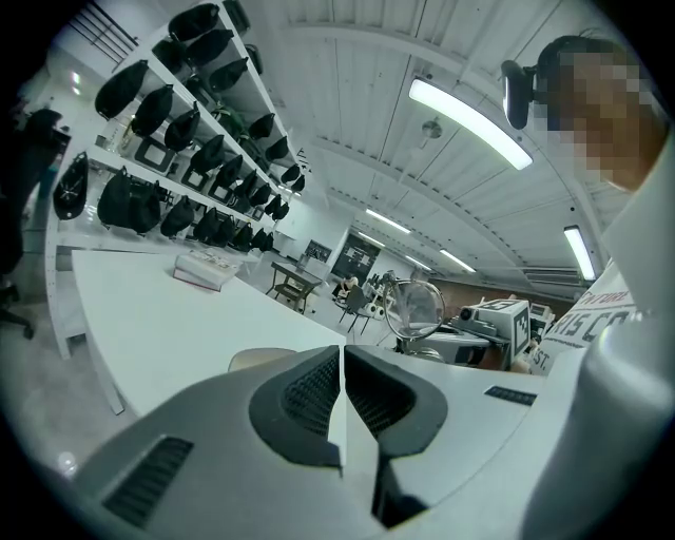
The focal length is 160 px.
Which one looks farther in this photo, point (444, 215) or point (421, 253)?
point (421, 253)

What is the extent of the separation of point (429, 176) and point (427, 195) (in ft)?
1.098

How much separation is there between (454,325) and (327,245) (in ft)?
13.297

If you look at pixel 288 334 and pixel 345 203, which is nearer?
pixel 288 334

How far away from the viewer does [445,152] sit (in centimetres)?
154.0

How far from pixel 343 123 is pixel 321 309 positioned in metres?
3.283

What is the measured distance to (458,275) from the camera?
414.5 centimetres

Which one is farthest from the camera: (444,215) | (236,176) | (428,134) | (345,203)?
(345,203)

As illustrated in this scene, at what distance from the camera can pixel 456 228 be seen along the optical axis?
3027mm

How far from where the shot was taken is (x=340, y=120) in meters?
1.875

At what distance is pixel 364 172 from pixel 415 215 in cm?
162.9

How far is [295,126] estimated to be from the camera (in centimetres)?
201.7

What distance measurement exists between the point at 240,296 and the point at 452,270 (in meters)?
5.217

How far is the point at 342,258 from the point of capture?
4.313 metres

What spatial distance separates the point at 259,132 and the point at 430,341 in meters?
1.468

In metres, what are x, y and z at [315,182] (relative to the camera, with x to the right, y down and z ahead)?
(-0.582, -2.218, 3.824)

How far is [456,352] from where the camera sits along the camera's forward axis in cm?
13.1

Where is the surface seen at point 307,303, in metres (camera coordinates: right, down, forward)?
(-0.548, 0.621, 2.762)

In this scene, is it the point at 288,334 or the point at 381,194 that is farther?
the point at 381,194

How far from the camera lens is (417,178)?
2.339 m

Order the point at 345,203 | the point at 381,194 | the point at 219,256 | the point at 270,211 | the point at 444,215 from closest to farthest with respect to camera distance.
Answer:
1. the point at 219,256
2. the point at 270,211
3. the point at 444,215
4. the point at 381,194
5. the point at 345,203

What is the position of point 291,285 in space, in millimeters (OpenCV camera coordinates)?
(-777, 283, 2581)

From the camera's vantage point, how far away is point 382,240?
4.180 metres
